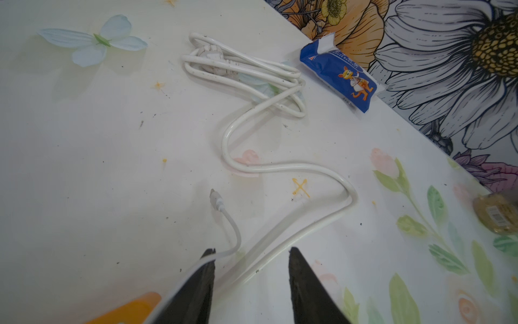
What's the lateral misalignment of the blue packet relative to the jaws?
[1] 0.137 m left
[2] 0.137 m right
[2] 0.137 m right
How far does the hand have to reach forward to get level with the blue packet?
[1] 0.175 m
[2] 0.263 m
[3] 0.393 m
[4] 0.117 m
[2] 0.263 m
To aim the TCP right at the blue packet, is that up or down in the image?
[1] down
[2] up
[2] up
